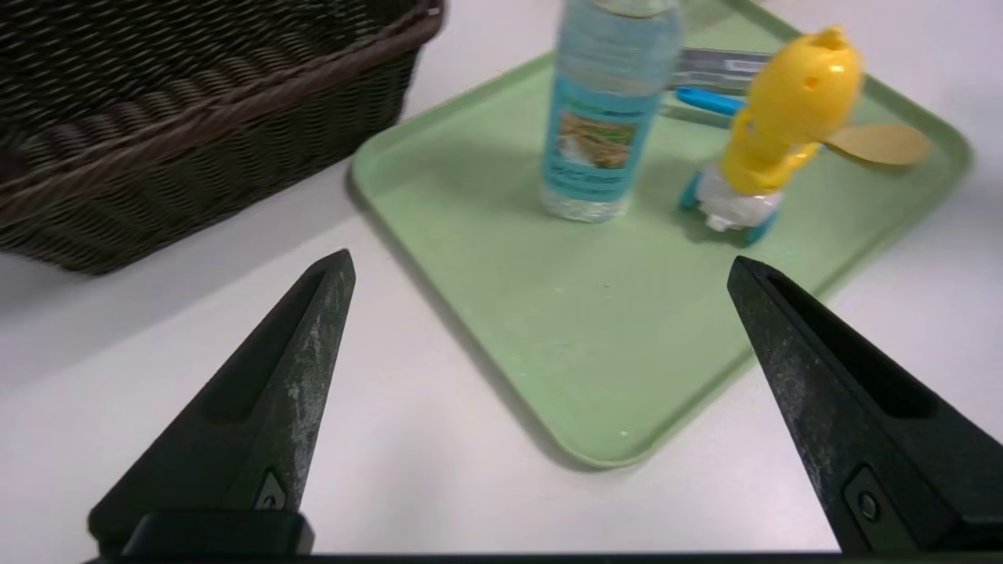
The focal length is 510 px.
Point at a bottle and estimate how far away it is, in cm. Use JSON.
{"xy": [621, 34], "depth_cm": 22.1}
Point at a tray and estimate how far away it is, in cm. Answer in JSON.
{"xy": [590, 304], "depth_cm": 30.2}
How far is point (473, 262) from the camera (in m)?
0.314
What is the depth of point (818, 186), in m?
0.350
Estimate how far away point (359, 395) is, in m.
0.274
